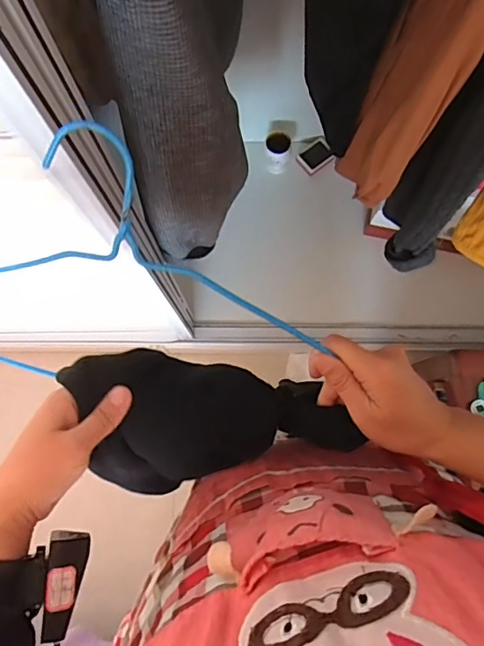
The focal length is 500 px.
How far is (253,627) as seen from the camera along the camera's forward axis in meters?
0.271

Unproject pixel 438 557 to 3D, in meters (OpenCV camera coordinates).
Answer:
(0.110, 0.131, 0.278)

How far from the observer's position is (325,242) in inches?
57.72

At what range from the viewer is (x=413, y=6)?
53.1 centimetres

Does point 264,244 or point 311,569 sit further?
point 264,244

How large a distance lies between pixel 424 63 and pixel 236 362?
3.070ft

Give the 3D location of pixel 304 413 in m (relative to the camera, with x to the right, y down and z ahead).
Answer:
(0.055, 0.079, 0.440)

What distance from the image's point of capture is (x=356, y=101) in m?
0.714

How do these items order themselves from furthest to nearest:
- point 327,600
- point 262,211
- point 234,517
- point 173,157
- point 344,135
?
point 262,211, point 344,135, point 173,157, point 234,517, point 327,600

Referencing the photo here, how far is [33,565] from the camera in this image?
0.356m

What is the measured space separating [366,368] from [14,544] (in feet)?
0.912

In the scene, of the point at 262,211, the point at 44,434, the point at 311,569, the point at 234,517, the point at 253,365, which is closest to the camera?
the point at 311,569

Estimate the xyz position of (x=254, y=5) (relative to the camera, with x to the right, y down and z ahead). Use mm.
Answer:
(26, -639, 1007)

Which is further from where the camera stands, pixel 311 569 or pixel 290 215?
pixel 290 215

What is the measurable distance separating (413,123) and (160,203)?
33.3cm

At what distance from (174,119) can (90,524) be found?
4.009 ft

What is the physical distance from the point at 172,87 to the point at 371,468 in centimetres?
40.0

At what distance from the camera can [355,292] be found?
58.60 inches

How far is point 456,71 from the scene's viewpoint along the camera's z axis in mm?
510

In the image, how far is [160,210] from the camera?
683 millimetres

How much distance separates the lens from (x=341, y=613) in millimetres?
259

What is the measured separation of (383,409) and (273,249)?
1.194m

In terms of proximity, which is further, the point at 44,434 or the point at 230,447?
the point at 230,447
